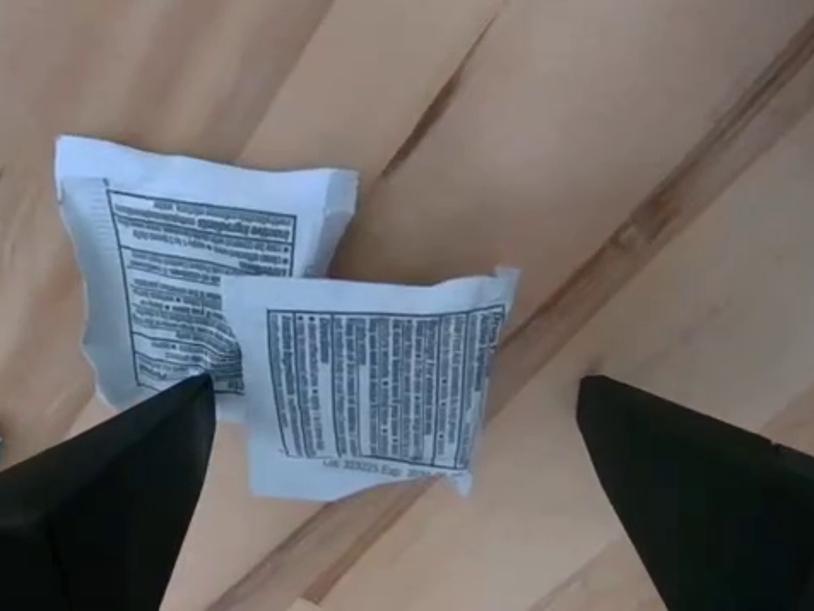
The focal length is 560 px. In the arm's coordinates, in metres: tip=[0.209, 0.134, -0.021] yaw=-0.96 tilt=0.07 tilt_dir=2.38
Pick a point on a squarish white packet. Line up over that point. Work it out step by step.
Squarish white packet: pixel (371, 385)
Going straight down, the gripper lands at: (406, 404)
Error right in the image: about -0.007 m
Error up in the image: about 0.010 m
Image right, in the arm's axes = (cos(yaw), sin(yaw)) = (cos(-0.96), sin(-0.96)) = (0.574, -0.819)
Image up, in the arm's axes = (-sin(yaw), cos(yaw)) = (0.819, 0.574)
Move = error right * image right + error up * image up = -0.007 * (0.574, -0.819) + 0.010 * (0.819, 0.574) = (0.004, 0.011) m
Target = tip + move = (0.209, 0.134) + (0.004, 0.011) = (0.213, 0.145) m
Length of the move = sqrt(0.004^2 + 0.011^2) = 0.012 m
Lined up already (within 0.02 m)? 0.012 < 0.02, so yes
